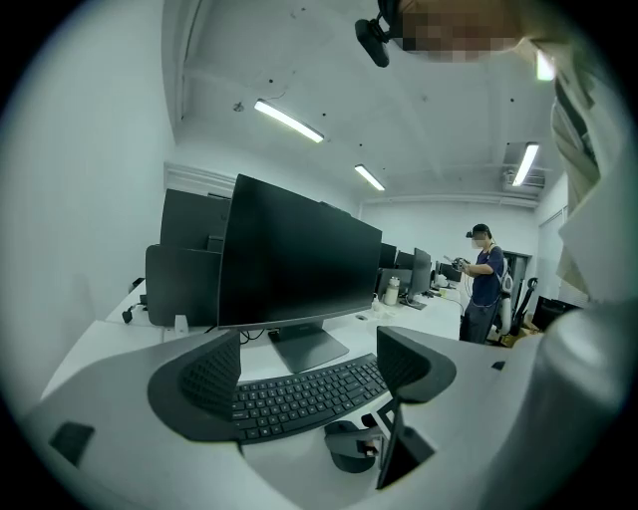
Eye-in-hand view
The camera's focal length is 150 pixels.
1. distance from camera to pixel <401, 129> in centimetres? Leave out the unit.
211
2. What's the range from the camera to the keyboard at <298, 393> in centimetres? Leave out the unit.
24
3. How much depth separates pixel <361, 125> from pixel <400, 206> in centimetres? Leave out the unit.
180
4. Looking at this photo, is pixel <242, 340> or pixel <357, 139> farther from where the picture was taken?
pixel <357, 139>
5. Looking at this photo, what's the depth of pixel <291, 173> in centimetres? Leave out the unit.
330
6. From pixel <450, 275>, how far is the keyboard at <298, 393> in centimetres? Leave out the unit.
406
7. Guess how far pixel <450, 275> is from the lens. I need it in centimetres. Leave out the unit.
282
